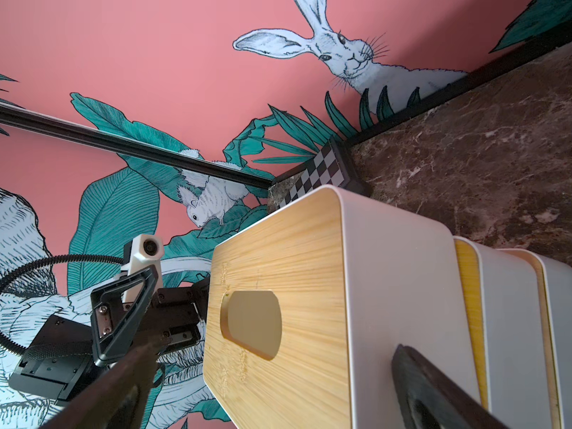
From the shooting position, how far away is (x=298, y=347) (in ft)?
0.362

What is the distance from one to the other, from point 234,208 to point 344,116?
1.550 ft

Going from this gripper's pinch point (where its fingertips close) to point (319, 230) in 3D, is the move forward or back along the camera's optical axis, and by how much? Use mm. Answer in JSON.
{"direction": "forward", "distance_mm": 18}

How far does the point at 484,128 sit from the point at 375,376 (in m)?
0.353

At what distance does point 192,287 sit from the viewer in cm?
30.8

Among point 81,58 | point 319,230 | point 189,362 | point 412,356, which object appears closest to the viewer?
point 412,356

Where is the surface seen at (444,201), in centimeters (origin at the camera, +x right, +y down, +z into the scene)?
(21.6, -1.6, 34.7)

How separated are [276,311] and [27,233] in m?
0.738

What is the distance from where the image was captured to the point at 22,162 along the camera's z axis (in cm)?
54.5

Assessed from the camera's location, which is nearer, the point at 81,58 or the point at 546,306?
the point at 546,306

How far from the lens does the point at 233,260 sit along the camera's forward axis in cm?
20.1

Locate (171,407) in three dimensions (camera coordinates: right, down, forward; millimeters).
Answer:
(-332, 516, 655)

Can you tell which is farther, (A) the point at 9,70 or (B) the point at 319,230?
(A) the point at 9,70

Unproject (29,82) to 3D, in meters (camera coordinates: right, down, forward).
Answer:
(-0.521, -0.249, 0.457)

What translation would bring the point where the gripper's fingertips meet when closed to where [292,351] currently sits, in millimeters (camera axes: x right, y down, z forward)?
(9, 8, 20)

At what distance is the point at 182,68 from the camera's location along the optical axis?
1.308ft

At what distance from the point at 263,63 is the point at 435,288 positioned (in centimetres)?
37.5

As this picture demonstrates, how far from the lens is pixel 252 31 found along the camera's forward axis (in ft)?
1.076

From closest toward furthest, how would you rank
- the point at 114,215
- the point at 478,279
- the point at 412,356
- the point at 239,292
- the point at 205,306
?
the point at 412,356
the point at 478,279
the point at 239,292
the point at 205,306
the point at 114,215

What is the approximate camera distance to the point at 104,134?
0.622 meters

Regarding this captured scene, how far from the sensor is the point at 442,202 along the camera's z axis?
34.8cm

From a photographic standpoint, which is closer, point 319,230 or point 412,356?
point 412,356

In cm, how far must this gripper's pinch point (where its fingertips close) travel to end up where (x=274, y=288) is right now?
4.6

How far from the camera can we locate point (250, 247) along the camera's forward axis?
0.176 meters

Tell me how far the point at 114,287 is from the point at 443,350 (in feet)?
0.832

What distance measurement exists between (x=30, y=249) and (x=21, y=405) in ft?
1.085

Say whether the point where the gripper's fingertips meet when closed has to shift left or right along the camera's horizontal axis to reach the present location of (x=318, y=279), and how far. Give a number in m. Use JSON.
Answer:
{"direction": "right", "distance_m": 0.020}
